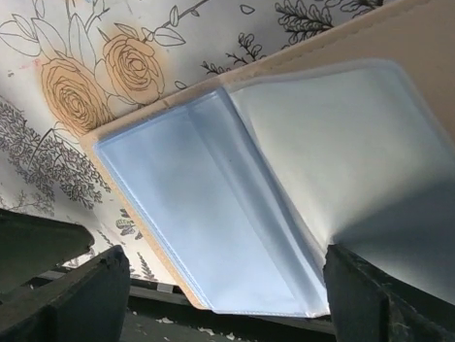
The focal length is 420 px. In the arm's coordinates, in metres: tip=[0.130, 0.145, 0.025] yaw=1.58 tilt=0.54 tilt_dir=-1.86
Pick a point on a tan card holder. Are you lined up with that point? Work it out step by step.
Tan card holder: at (452, 31)
Where the gripper would land: (246, 227)
Offset right in the image ≈ 0.048 m
Offset up in the image ≈ 0.079 m
Image right, in the arm's axes = (cos(yaw), sin(yaw)) = (cos(1.58), sin(1.58)) = (-0.009, 1.000)
Image up, in the arm's axes = (-sin(yaw), cos(yaw)) = (-1.000, -0.009)
Move = offset right × image right + offset up × image up = 0.048 × (-0.009, 1.000) + 0.079 × (-1.000, -0.009) = (-0.079, 0.047) m
Goal = tip + move = (0.130, 0.145) + (-0.079, 0.047) = (0.051, 0.192) m
Distance to move = √((-0.079)² + 0.047²) = 0.092 m
Lined up (within 0.02 m)? 0.092 ≥ 0.02, so no
